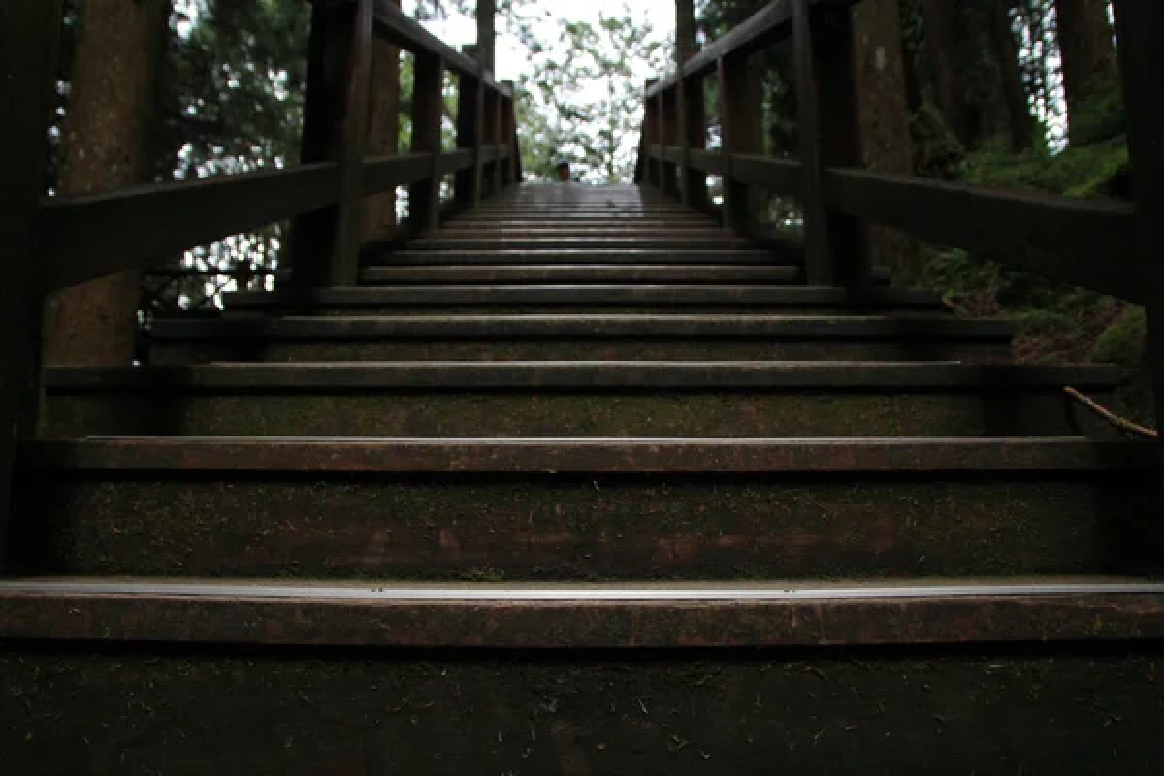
Find the depth of the baluster @ (738, 138).
A) 4.31 meters
B) 2.45 meters
A
Find the depth of the point at (319, 396).
A) 2.19 meters
B) 6.93 meters
C) 3.21 meters
D) 4.72 meters
A
Find the depth of the point at (825, 94).
A) 1.94 meters
B) 2.97 meters
B
Find the depth of the point at (160, 610).
A) 1.06 meters
B) 2.92 meters
C) 2.08 meters
D) 1.49 meters
D
Find the depth of the point at (776, 346).
A) 1.84 meters
B) 1.30 meters
C) 3.68 meters
D) 2.60 meters
D
Give me the direct distance from the point at (160, 610) to the baluster @ (738, 138).
A) 3.44 meters
B) 2.32 meters
C) 1.57 meters
A
